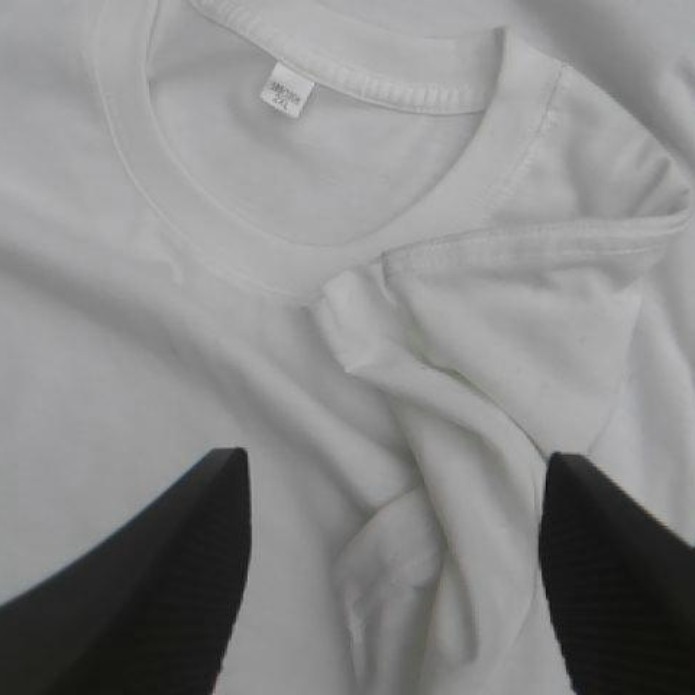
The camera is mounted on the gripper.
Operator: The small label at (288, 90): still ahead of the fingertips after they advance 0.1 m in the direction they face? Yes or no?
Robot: yes
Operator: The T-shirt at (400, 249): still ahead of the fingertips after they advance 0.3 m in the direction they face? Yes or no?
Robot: no
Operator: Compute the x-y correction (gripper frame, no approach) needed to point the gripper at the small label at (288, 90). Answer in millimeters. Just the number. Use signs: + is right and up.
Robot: [-39, 56]
